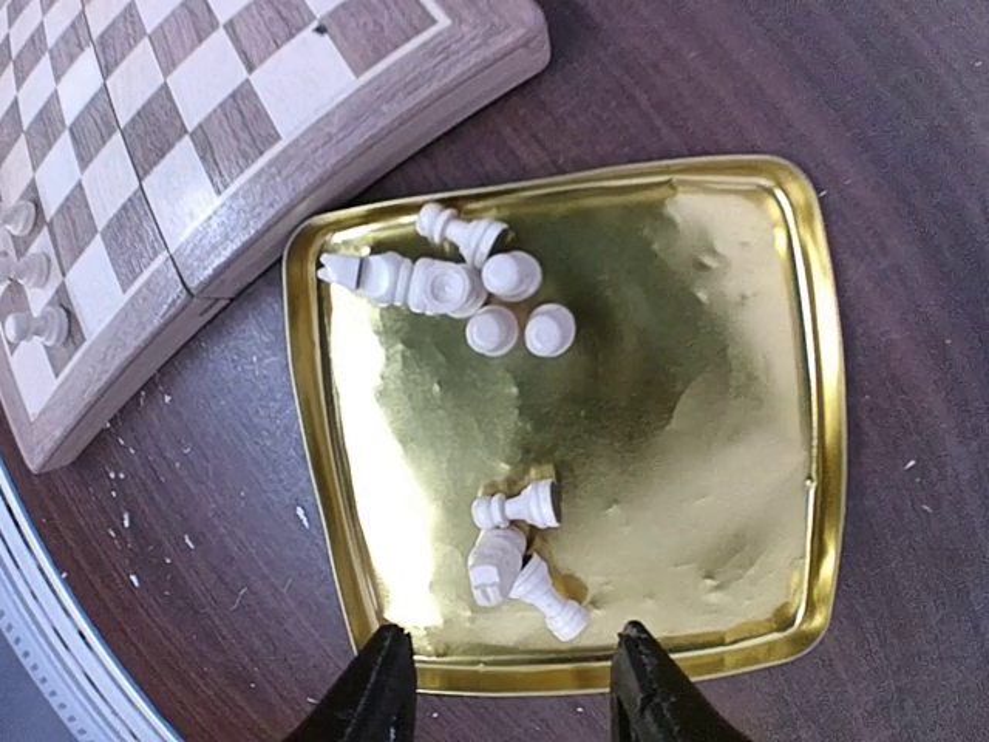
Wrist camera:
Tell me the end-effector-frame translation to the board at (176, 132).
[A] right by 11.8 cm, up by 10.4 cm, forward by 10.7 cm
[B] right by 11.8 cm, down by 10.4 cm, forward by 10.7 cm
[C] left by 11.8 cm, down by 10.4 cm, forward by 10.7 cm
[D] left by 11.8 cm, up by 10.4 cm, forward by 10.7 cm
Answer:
D
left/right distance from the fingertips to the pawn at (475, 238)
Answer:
Left by 1.0 cm
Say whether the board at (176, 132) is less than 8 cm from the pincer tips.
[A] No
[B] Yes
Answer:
A
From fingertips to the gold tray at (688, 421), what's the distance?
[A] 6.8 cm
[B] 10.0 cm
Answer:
B
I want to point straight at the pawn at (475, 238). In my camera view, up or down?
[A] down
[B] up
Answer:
B
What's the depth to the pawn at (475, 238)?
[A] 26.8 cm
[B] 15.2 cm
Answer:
B
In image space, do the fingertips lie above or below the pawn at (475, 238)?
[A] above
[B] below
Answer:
B
